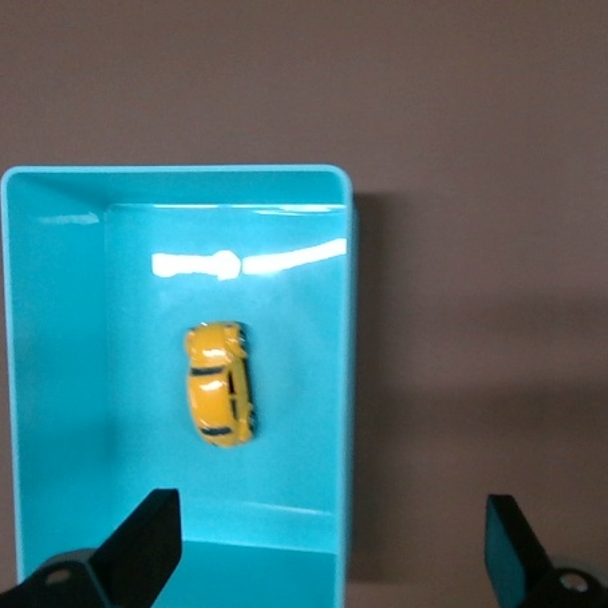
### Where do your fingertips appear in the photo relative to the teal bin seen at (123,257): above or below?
Below.

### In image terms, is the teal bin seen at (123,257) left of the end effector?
Yes.

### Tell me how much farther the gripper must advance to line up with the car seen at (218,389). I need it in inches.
10 in.

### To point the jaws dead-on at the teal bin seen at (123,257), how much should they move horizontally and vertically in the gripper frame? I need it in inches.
Left by 8 in, up by 4 in.

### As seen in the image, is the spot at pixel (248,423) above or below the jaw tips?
Above.

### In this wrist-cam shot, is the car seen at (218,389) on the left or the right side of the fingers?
Left.

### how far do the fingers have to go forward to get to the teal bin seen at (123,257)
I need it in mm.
295 mm.

